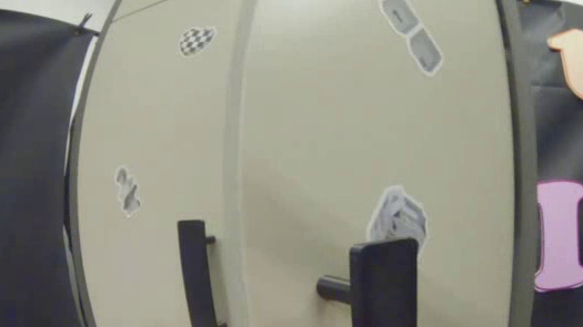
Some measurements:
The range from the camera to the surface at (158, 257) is 35.6 cm.
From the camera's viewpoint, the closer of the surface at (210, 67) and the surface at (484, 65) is the surface at (484, 65).
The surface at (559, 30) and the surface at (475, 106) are 86.7 cm apart.
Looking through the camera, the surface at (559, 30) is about 75.6 cm away.
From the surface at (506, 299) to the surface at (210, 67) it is 39.5 cm.
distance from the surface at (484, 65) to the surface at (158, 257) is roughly 38.1 cm
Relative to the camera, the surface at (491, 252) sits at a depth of 24.6 cm.
